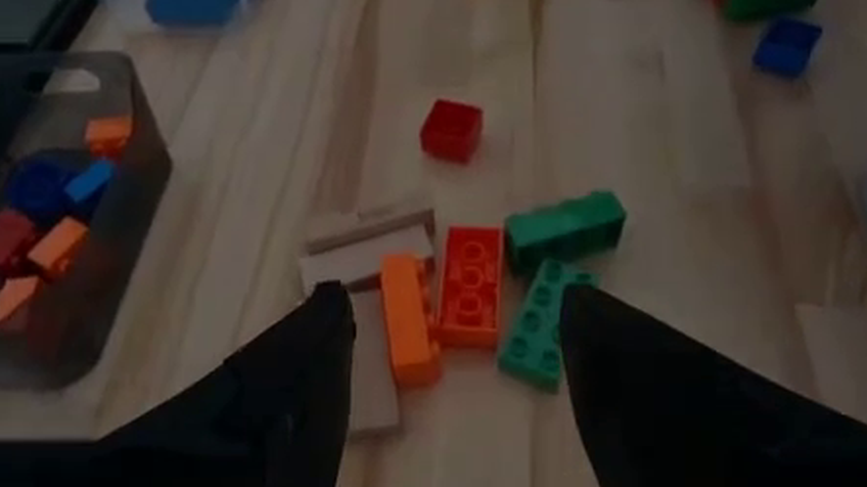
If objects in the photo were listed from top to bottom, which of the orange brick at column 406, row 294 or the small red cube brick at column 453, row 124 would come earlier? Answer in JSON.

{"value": "the small red cube brick"}

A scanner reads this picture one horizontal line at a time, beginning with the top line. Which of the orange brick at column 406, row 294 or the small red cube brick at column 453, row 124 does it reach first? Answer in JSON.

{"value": "the small red cube brick"}

